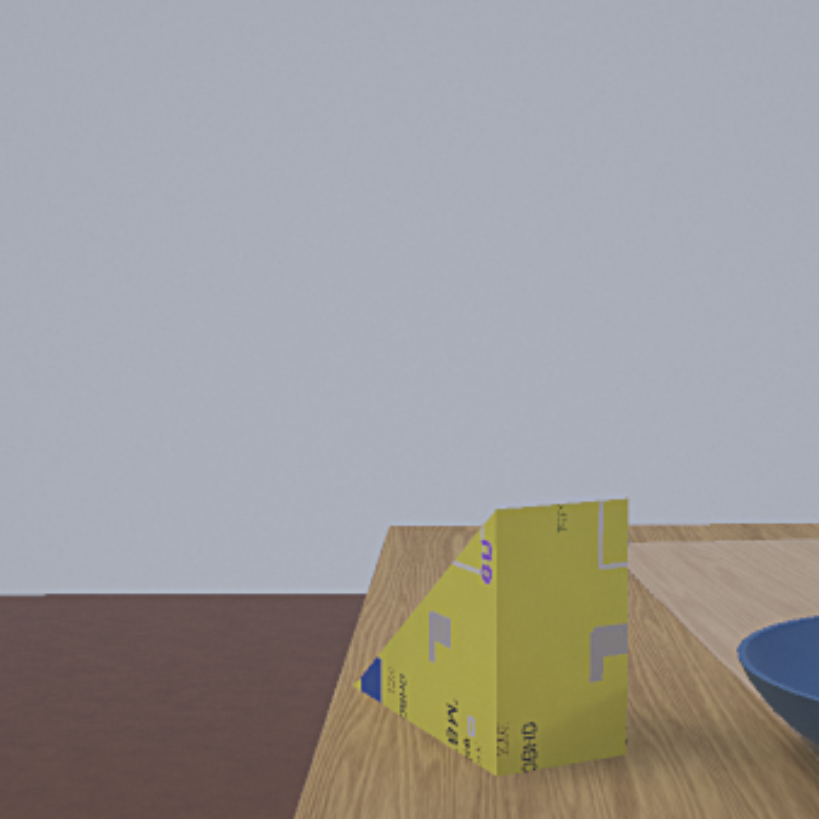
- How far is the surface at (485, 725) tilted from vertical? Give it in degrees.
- about 0 deg
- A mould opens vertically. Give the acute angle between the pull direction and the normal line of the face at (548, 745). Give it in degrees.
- about 90 deg
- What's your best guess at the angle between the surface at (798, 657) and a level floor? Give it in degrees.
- about 52 deg
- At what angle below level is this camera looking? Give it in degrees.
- about 5 deg
